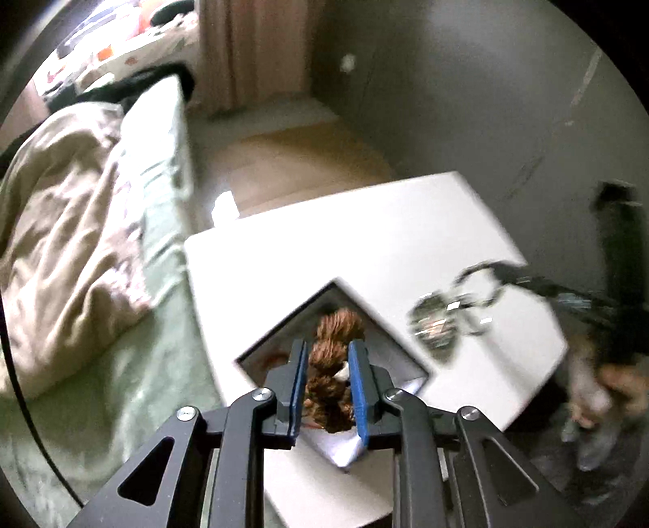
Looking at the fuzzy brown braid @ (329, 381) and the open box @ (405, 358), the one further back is the open box.
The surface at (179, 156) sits 464 millimetres from the camera.
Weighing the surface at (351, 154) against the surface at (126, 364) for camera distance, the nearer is the surface at (126, 364).
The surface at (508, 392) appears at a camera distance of 217 millimetres.
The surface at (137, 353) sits 203 millimetres from the camera.
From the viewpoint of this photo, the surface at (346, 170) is 1007 millimetres away.
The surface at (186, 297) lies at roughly 253 millimetres from the camera.
